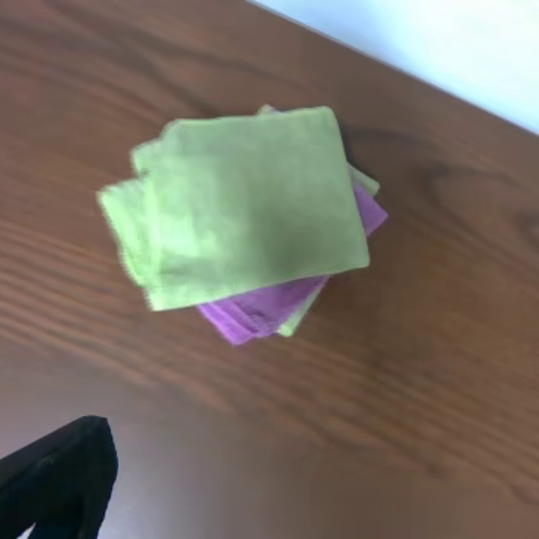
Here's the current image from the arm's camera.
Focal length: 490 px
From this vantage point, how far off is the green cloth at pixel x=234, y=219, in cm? Estimated at 31.4 centimeters.
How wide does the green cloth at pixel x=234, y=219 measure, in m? Somewhere near 0.159 meters.
